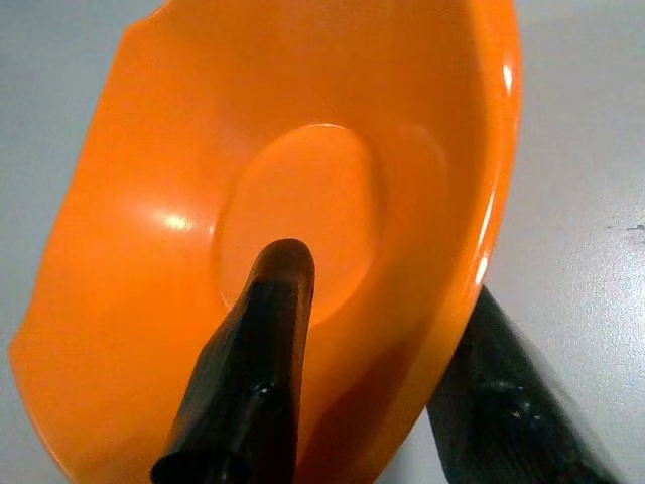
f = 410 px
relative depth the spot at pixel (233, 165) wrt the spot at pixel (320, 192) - 3 cm
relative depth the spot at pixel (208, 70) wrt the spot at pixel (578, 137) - 6 cm
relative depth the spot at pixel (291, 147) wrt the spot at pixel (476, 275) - 12 cm
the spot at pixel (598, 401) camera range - 10 cm
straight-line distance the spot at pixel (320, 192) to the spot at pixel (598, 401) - 11 cm
